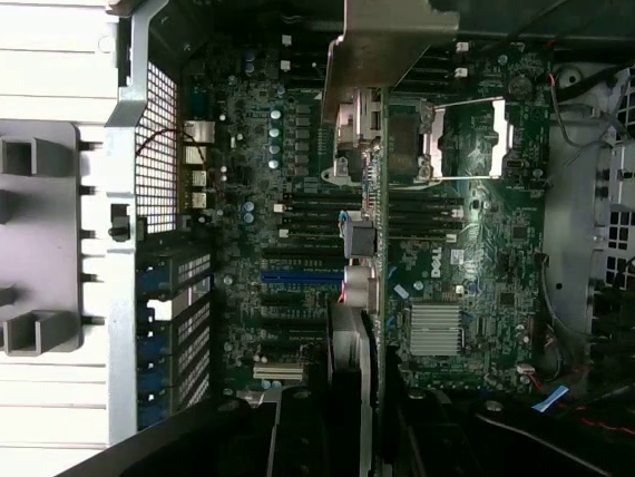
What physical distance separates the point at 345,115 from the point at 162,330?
0.196 metres

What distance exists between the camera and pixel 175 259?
280 mm

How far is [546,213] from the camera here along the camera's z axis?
379 millimetres

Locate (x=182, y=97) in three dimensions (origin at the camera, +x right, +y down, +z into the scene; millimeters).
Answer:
(-105, -110, 342)

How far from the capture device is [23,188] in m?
0.393

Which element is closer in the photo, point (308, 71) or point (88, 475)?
point (88, 475)

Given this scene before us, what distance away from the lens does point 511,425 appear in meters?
0.094

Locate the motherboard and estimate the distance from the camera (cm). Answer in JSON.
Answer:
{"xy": [472, 263], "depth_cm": 37.7}

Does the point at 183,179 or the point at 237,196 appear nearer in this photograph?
the point at 183,179

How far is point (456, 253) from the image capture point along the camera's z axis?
377 mm

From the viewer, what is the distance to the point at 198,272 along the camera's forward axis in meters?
0.338

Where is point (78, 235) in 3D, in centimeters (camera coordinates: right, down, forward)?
(-21.6, -0.3, 39.8)

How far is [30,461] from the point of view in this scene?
1.364 ft

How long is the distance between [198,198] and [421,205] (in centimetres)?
18.6

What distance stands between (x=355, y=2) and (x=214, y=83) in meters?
0.305

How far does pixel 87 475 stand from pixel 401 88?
353 millimetres

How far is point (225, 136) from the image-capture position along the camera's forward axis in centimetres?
37.3

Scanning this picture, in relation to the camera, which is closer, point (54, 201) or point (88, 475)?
point (88, 475)
